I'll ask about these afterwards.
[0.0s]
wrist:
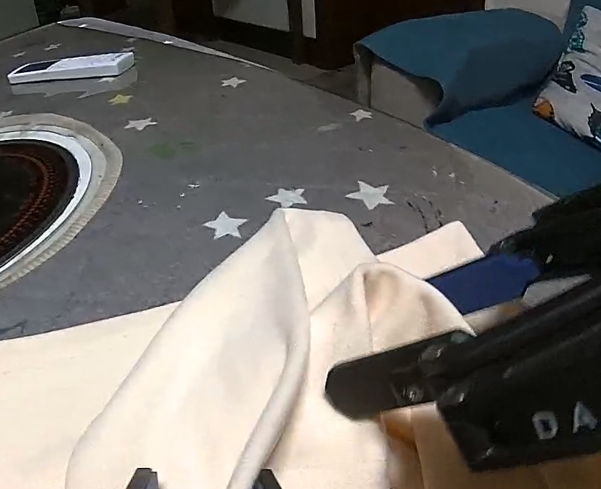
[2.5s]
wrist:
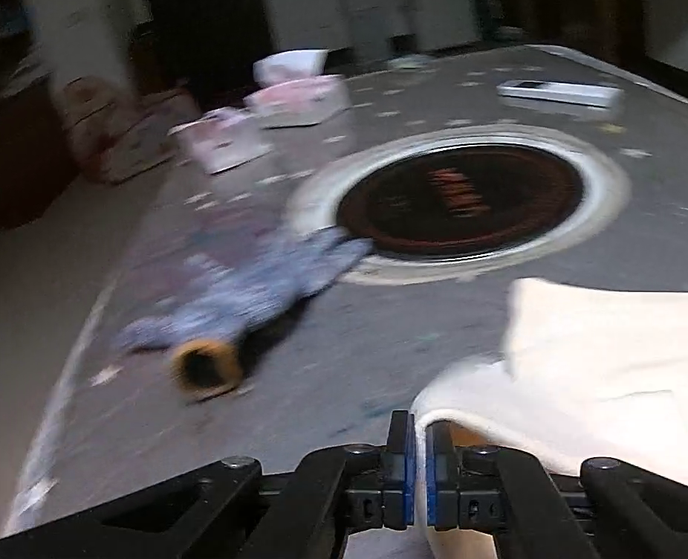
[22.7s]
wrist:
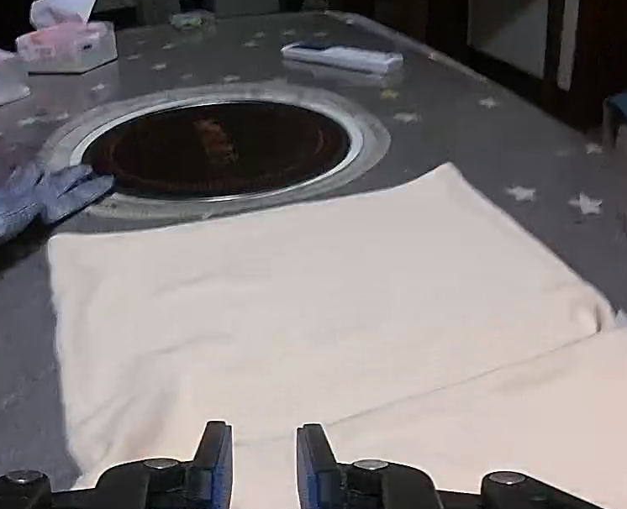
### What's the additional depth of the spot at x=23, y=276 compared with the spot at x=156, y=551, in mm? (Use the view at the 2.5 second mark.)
About 2434 millimetres.

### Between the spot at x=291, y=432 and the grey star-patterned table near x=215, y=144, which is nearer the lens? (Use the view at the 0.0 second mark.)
The spot at x=291, y=432.

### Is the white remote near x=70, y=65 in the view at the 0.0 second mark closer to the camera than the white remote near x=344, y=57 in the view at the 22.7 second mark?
Yes.

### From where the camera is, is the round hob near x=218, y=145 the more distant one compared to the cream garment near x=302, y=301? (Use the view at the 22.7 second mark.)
Yes.

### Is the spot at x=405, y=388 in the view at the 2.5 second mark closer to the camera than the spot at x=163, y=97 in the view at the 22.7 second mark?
Yes.

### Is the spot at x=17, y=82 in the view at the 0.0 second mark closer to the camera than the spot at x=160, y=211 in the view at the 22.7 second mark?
No.

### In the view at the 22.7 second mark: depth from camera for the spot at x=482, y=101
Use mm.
About 641 millimetres.

